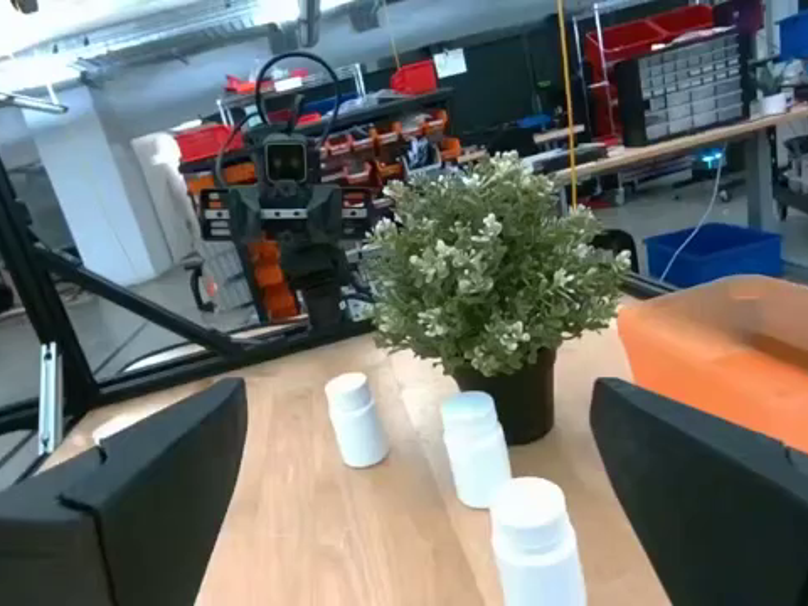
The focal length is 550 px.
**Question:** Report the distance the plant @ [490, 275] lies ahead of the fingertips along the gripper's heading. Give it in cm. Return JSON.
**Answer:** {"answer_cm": 24.2}

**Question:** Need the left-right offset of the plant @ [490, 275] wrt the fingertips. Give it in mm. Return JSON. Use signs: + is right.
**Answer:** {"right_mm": 69}

